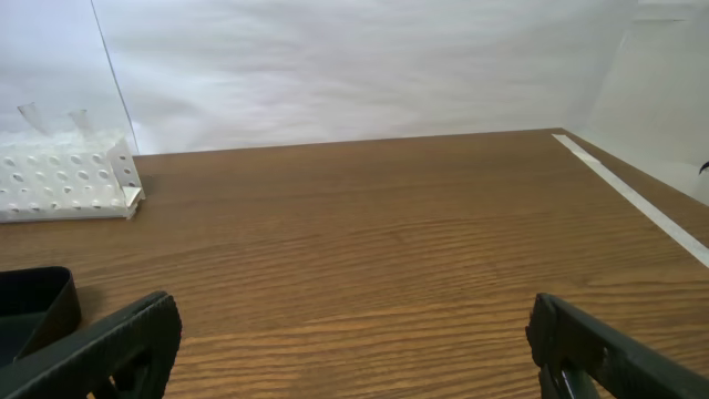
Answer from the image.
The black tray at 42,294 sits 337 millimetres from the gripper's fingertips.
